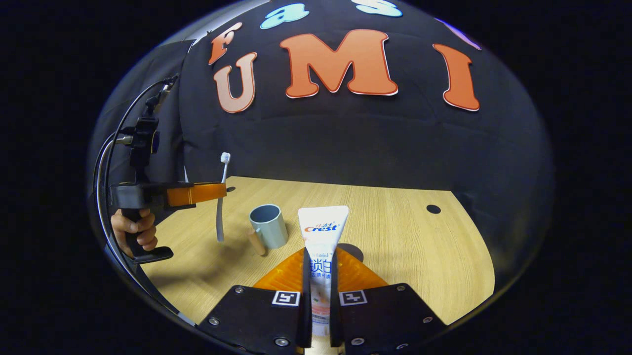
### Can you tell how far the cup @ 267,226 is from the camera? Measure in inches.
approx. 14.4 inches

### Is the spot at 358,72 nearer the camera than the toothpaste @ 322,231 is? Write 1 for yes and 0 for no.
0

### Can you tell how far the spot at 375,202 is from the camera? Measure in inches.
approx. 20.9 inches

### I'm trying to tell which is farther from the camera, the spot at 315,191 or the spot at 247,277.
the spot at 315,191

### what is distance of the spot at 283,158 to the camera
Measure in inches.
approx. 24.7 inches

